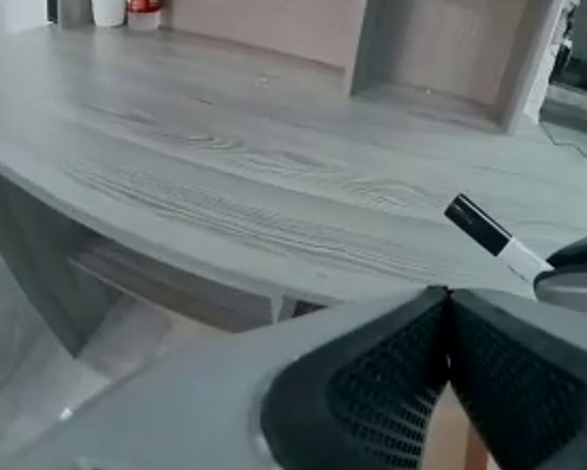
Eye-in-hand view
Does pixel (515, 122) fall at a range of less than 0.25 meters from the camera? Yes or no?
No
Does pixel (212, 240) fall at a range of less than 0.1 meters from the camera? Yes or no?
No
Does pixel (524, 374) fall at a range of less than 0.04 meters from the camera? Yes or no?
No
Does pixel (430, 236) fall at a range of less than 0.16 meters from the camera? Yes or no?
No
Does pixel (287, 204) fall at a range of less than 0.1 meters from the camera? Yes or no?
No
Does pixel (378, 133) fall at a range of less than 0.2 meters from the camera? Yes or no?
No
